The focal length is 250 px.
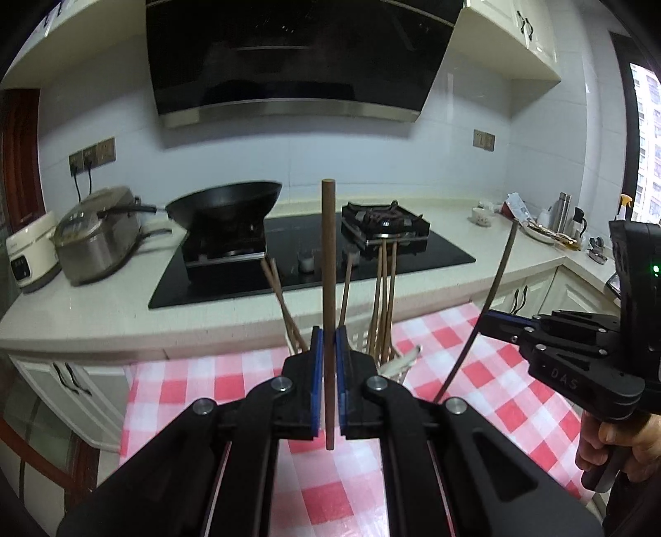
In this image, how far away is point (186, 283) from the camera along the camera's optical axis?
496mm

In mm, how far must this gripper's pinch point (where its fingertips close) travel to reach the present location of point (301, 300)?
338

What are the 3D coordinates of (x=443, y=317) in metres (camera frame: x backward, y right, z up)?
(-0.561, 0.273, -0.108)

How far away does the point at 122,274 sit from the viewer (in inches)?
21.01

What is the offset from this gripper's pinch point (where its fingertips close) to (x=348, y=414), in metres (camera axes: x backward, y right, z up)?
(0.064, 0.006, -0.007)

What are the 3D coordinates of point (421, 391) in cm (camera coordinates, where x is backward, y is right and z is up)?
(-38.9, 16.1, -20.8)

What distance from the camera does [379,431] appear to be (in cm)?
6.4

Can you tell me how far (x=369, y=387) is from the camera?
7.5cm

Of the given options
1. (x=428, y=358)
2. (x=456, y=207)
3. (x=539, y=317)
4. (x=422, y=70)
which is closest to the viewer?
(x=539, y=317)

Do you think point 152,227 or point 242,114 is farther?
point 152,227

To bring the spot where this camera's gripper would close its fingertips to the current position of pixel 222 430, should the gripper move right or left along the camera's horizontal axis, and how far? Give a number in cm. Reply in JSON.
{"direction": "left", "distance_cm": 3.1}

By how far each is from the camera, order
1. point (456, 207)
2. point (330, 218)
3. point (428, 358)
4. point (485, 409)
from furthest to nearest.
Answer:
point (456, 207) → point (428, 358) → point (485, 409) → point (330, 218)

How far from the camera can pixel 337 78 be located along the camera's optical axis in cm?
62.0

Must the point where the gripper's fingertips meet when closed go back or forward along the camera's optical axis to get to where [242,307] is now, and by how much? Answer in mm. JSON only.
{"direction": "forward", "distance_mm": 310}

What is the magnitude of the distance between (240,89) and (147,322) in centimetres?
66.5

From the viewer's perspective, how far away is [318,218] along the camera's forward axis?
862mm

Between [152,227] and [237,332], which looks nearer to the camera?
[237,332]

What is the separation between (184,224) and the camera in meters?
0.506

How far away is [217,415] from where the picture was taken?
0.061 metres

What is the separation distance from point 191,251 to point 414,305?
52.7cm

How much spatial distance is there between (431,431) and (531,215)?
1463 mm

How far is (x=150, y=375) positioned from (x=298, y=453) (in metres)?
0.331

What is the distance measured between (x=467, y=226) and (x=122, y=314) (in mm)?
1097

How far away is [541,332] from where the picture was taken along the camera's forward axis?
0.128 meters

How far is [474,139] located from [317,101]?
2.741 feet

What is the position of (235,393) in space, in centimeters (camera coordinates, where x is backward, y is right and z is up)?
(-38.3, -16.1, -21.0)

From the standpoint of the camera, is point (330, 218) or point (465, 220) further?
point (465, 220)
